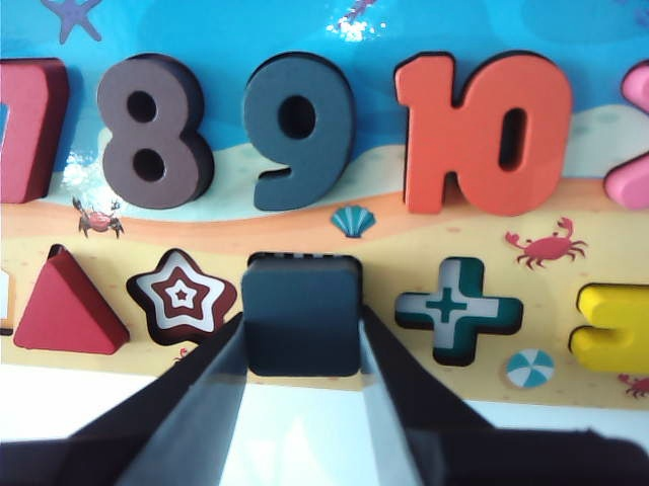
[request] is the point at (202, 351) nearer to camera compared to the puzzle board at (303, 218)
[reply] yes
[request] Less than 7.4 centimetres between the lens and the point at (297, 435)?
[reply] no
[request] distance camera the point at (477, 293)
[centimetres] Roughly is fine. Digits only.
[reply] 14
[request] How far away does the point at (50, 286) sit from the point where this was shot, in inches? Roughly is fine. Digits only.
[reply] 6
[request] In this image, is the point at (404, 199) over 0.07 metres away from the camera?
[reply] yes
